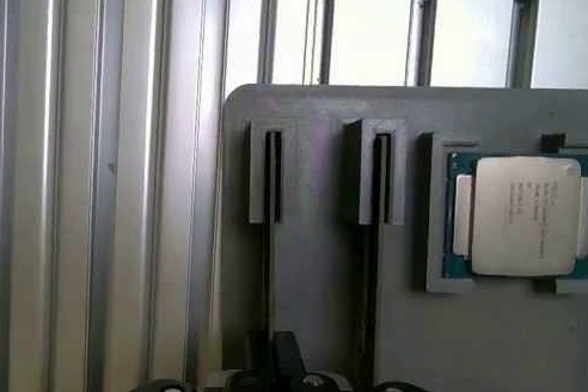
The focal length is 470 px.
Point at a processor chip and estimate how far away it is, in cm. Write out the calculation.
Position in the image: (526, 196)
Opposite edges: (524, 275), (528, 156)
Size in pixels = sqrt((528 - 524)^2 + (275 - 156)^2) = 119 px
Real size ≈ 4.1 cm
Distance from the camera = focal length * real size / size in pixels = 470 * 4.1 / 119 = 16.2 cm
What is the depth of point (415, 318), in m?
0.177
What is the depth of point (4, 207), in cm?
18.5
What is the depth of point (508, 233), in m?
0.163
